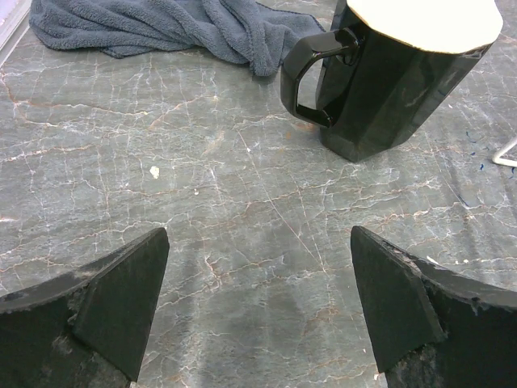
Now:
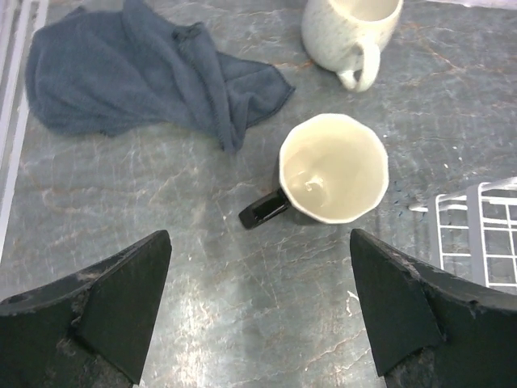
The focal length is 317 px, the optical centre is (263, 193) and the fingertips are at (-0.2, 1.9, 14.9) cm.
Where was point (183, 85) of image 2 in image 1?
[212, 5]
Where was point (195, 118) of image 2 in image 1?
[222, 33]
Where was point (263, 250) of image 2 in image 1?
[301, 192]
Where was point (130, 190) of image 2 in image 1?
[129, 111]
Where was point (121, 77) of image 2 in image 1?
out of view
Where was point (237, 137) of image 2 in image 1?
[271, 60]
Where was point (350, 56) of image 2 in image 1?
out of view
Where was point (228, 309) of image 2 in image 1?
[246, 268]
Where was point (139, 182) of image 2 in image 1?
[142, 103]
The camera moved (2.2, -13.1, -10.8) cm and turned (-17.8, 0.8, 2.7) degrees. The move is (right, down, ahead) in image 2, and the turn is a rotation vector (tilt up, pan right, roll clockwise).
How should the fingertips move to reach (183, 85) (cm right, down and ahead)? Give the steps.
In image 1: (212, 5)
Lens distortion: small
With the camera's turn undone = (212, 5) rotated by (17.8, -0.8, -2.7) degrees = (177, -162)
Disparity in y = -162 − 85 = -247 px
Pixels from centre = -162 − 193 = -355 px
Depth = (focal length × move down − pixels from centre × move ahead) / disparity = (317 × (-13.1) − (-355) × (-10.8)) / (-247) = (-4152.7 − 3834) / (-247) = -7986.7 / (-247) = 32.3 cm
Right of the camera = (x − centre x) × depth / focal length = (183 − 263) × 32.3 / 317 = -8.2 cm
Down from the camera = (y − centre y) × depth / focal length = (85 − 193) × 32.3 / 317 = -11.0 cm
From the fingertips = (right, down, depth) − fingertips = (-8.2, -11.0, 32.3) − (-0.2, 1.9, 14.9) = (-8.0, -12.9, 17.4) cm
Between the fingers? no
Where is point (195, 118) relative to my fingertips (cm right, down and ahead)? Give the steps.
In image 1: (222, 33)
Lens distortion: small
With the camera's turn undone = (222, 33) rotated by (17.8, -0.8, -2.7) degrees = (194, -117)
Disparity in y = -117 − 118 = -235 px
Pixels from centre = -117 − 193 = -310 px
Depth = (focal length × move down − pixels from centre × move ahead) / disparity = (317 × (-13.1) − (-310) × (-10.8)) / (-235) = (-4152.7 − 3348) / (-235) = -7500.7 / (-235) = 31.9 cm
Right of the camera = (x − centre x) × depth / focal length = (195 − 263) × 31.9 / 317 = -6.8 cm
Down from the camera = (y − centre y) × depth / focal length = (118 − 193) × 31.9 / 317 = -7.5 cm
From the fingertips = (right, down, depth) − fingertips = (-6.8, -7.5, 31.9) − (-0.2, 1.9, 14.9) = (-6.6, -9.4, 17.0) cm
Between the fingers? no
